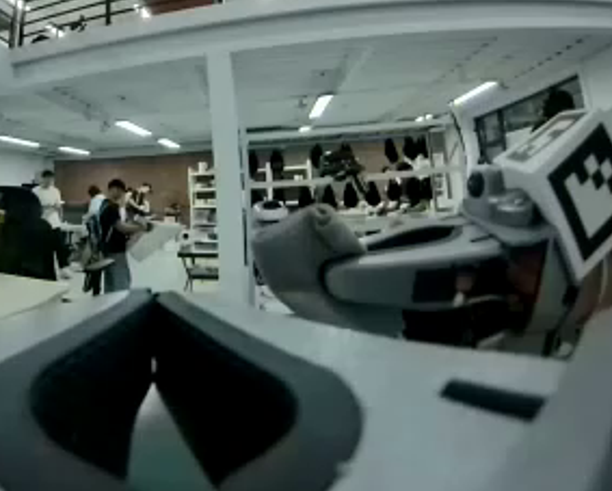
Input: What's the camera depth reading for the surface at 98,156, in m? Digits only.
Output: 5.74
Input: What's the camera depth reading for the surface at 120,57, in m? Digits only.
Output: 2.43
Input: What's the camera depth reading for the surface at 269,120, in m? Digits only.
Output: 5.14
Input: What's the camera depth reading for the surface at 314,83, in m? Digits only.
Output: 4.35
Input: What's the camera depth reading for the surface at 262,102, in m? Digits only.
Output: 4.60
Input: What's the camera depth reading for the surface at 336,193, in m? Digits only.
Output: 3.60
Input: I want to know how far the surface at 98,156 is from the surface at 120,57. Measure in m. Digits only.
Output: 4.18
